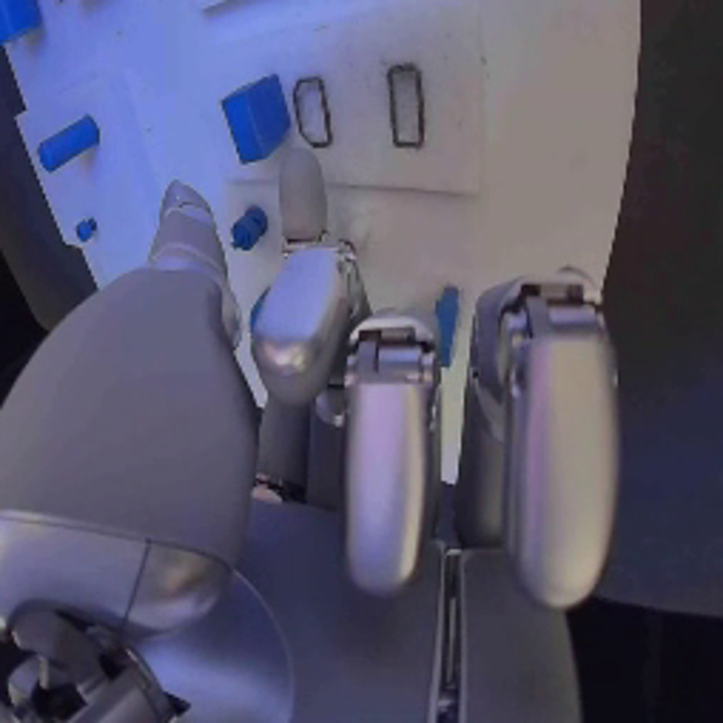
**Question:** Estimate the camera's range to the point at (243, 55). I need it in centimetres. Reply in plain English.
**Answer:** From where the picture was taken, the point at (243, 55) is about 13.3 centimeters away.

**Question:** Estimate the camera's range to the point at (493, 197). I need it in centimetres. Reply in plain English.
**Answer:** From where the picture was taken, the point at (493, 197) is about 14.2 centimeters away.

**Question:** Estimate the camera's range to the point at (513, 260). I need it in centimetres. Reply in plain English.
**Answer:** From where the picture was taken, the point at (513, 260) is about 15.4 centimeters away.

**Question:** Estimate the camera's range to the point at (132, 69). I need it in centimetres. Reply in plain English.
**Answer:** From where the picture was taken, the point at (132, 69) is about 15.4 centimeters away.

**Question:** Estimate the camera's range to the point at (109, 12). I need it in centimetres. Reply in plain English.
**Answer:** From where the picture was taken, the point at (109, 12) is about 13.6 centimeters away.

